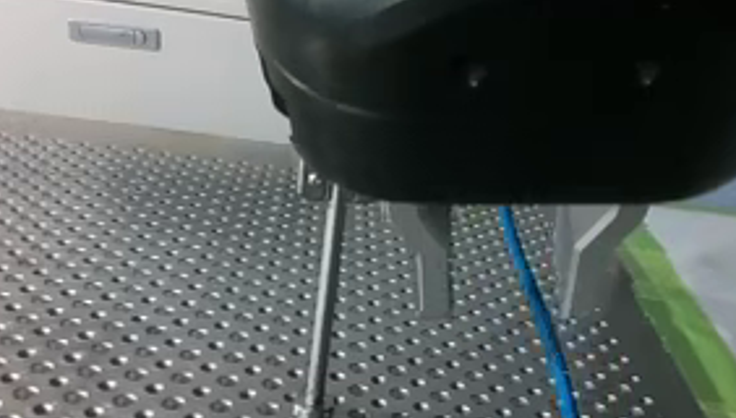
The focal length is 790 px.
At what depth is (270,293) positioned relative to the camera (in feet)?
1.52

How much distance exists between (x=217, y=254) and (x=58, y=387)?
0.520 feet

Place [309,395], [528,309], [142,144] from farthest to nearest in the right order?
[142,144] → [528,309] → [309,395]

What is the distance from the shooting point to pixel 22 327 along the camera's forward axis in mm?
397

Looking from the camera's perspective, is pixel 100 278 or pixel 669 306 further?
pixel 669 306

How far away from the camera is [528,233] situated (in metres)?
0.60

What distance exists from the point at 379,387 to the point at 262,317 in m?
0.09

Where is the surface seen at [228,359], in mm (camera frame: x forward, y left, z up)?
(396, 69, -74)

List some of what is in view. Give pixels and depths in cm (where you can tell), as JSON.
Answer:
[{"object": "cable", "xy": [552, 340]}, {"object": "thin post", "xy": [324, 309], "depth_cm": 33.6}]

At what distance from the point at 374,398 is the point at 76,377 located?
13.3 cm

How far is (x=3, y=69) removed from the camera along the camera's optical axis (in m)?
1.16

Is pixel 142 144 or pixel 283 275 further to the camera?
pixel 142 144

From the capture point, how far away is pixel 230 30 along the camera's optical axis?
3.768 feet

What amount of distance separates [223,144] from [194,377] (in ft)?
1.16

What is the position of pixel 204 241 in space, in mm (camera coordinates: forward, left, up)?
(514, 103, -21)

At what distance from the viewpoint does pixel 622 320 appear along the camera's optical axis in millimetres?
483

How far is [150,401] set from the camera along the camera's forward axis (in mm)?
354

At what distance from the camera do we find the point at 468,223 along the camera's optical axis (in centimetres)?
60.5
